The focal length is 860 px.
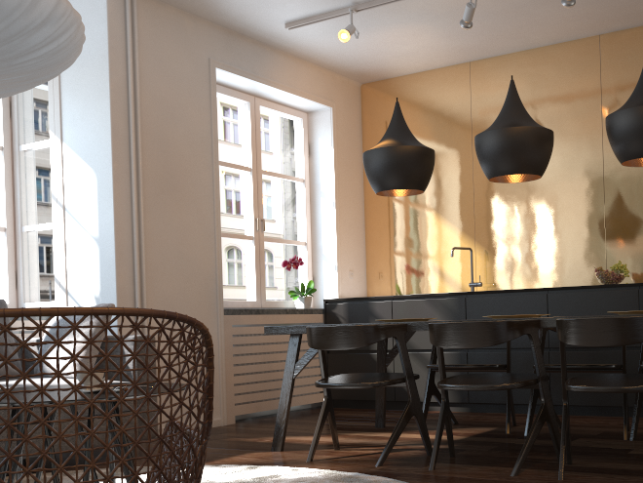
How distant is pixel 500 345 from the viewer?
609cm

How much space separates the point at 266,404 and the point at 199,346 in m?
4.73

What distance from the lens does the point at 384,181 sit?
4.81 metres

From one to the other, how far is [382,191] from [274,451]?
161 cm

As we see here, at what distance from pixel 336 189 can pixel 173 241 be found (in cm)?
198

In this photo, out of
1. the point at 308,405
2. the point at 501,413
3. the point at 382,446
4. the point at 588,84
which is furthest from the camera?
the point at 308,405

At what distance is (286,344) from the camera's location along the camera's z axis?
21.6 feet

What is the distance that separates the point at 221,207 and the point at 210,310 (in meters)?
46.0

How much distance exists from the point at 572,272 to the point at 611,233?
412mm

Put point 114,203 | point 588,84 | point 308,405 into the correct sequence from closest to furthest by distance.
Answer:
point 114,203 → point 588,84 → point 308,405

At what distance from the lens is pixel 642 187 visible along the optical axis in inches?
247

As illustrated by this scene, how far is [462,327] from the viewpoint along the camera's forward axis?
371cm

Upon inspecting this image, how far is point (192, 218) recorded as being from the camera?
5.88m

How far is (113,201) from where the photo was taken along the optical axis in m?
5.34

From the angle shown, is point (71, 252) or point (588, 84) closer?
point (71, 252)

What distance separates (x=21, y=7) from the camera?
8.08 ft

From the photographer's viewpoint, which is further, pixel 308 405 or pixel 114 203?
pixel 308 405

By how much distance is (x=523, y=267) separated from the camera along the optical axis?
677 cm

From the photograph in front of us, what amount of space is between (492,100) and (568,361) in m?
2.33

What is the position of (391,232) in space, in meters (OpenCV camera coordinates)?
(0.61, -0.07, 7.50)

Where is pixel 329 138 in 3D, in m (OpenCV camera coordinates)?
(0.07, -0.86, 7.36)

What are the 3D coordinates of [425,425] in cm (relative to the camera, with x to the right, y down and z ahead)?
(52, 92, 423)

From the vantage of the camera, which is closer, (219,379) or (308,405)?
(219,379)
